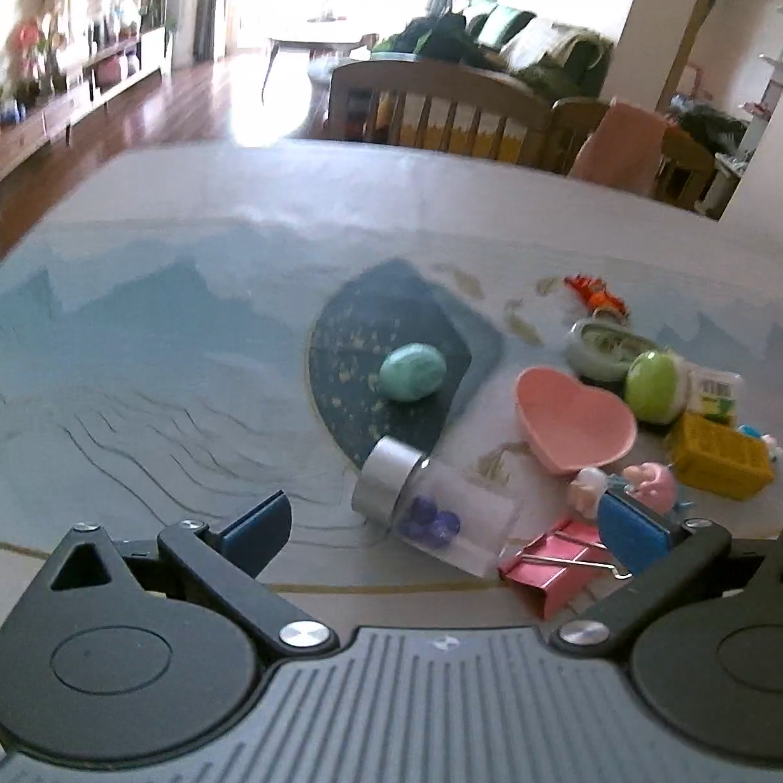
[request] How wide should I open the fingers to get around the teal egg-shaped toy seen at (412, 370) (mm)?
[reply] 36
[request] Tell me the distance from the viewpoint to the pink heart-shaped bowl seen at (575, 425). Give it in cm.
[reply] 25.6
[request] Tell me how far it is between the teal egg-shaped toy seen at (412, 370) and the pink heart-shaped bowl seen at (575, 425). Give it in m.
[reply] 0.094
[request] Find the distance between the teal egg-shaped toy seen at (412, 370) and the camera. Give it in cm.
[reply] 25.4
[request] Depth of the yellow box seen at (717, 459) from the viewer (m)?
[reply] 0.243
